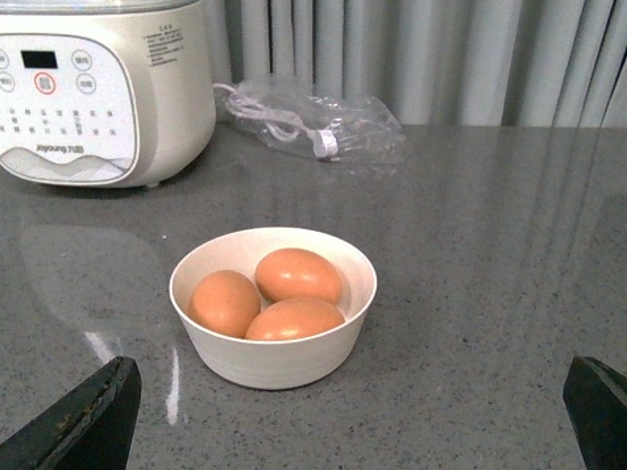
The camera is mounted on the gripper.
1. How far off is the round white bowl @ [273, 353] from whoever took this picture in centimetres? Return JSON.
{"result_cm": 25.8}
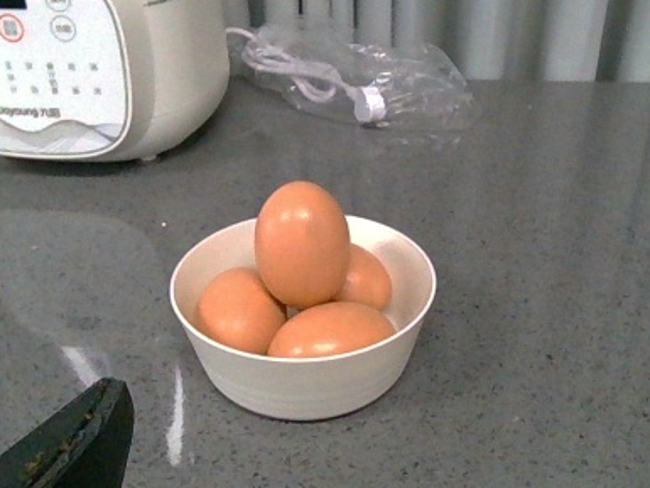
2. How far off is the bowl @ [304, 375] from whoever took this picture in centimetres? Return JSON.
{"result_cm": 26.2}
